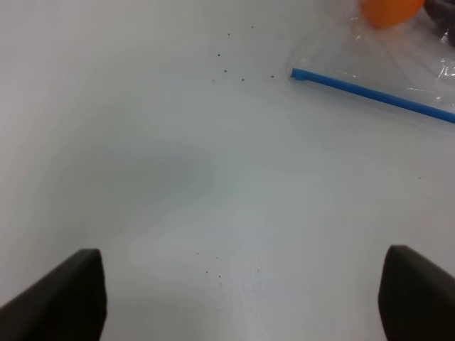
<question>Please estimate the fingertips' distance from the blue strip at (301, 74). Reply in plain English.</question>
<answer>The straight-line distance between the gripper tips and the blue strip at (301, 74) is 387 mm.</answer>
